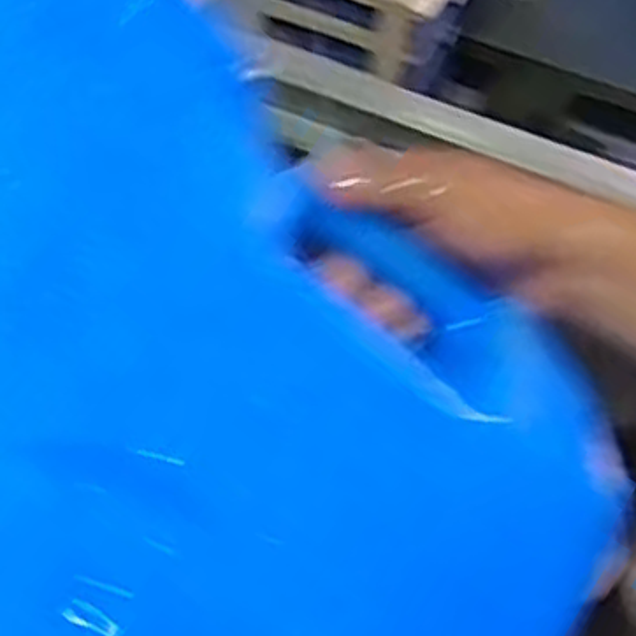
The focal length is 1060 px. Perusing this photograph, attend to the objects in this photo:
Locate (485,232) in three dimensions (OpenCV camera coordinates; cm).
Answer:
(7.0, -3.6, 44.2)

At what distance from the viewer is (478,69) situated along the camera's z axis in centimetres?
102.1

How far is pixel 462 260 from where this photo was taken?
1.490 ft

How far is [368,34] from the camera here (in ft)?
2.853

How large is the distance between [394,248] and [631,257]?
0.099 meters

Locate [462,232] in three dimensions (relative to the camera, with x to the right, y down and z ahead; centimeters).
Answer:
(6.1, -3.6, 44.6)

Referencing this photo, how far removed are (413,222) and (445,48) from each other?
491 mm

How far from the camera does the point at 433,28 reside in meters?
0.885

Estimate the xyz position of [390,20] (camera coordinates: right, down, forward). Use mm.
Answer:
(60, -244, 854)

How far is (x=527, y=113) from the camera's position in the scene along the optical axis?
1013 millimetres

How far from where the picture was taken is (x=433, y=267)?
1.508 feet

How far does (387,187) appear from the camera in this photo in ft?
1.459

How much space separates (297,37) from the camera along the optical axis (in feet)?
2.915

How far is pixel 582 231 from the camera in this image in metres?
0.430
